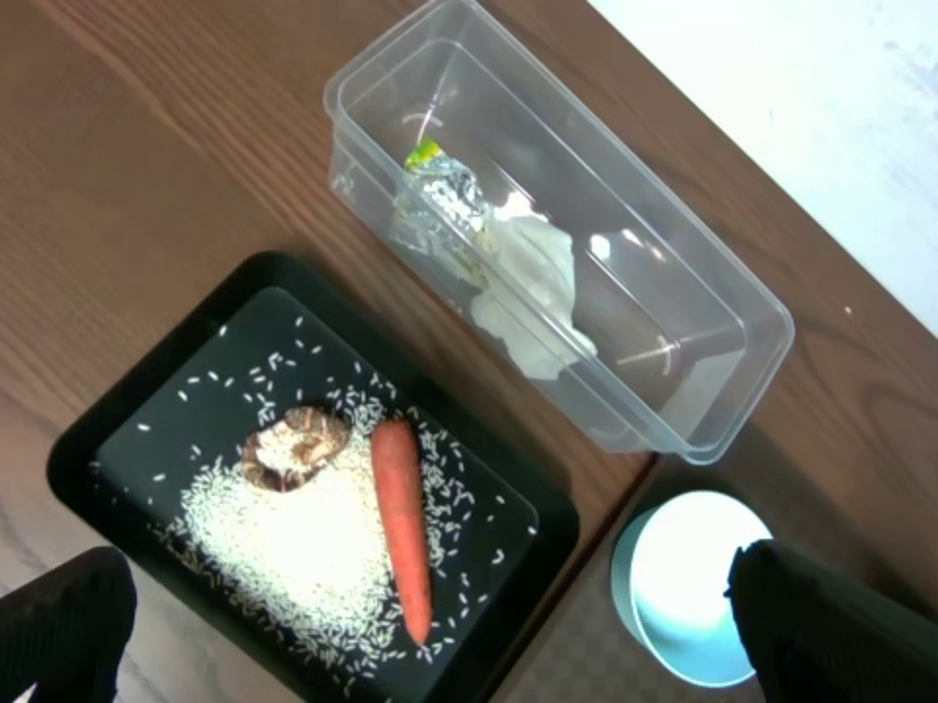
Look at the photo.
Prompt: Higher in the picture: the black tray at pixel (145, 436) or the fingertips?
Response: In the picture, the black tray at pixel (145, 436) appears higher than the fingertips.

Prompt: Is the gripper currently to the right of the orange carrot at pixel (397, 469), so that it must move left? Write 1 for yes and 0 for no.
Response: 1

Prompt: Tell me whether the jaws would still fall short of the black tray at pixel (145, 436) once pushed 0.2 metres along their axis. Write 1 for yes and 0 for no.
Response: 1

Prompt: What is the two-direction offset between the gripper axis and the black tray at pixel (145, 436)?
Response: The alignment correction needed for the black tray at pixel (145, 436) in the end effector's frame is 17.2 centimetres to the left and 13.9 centimetres down.

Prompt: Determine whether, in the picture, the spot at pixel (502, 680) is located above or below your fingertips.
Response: The spot at pixel (502, 680) appears below the fingertips in the picture.

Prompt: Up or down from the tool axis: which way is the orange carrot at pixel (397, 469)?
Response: In the end effector's frame, the vertical direction toward the orange carrot at pixel (397, 469) is down.

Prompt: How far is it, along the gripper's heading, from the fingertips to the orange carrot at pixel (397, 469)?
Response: 24.6 centimetres along the approach axis.

